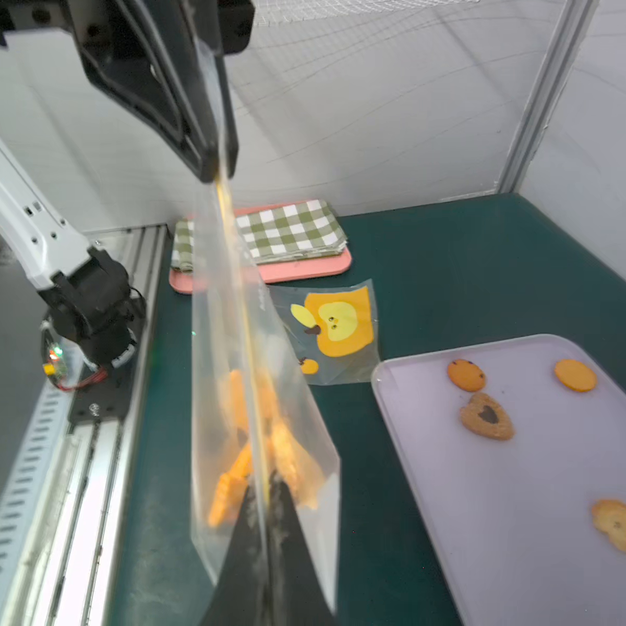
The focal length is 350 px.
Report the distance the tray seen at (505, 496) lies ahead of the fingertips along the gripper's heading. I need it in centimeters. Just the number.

17

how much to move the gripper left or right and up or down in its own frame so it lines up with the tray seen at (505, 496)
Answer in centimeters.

right by 24, then down by 23

